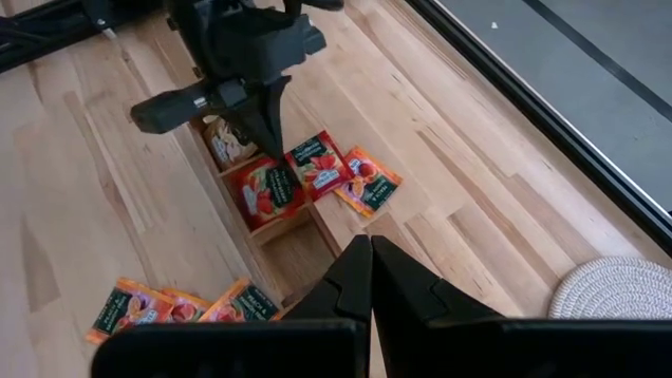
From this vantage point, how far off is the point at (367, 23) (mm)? 524 millimeters.
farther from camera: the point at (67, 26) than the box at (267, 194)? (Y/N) Y.
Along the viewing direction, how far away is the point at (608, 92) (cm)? 152.5 centimeters.
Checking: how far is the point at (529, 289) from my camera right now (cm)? 36.9 centimeters.
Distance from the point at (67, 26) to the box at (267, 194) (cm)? 41.8 centimeters.
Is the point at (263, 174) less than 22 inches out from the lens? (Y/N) Y.
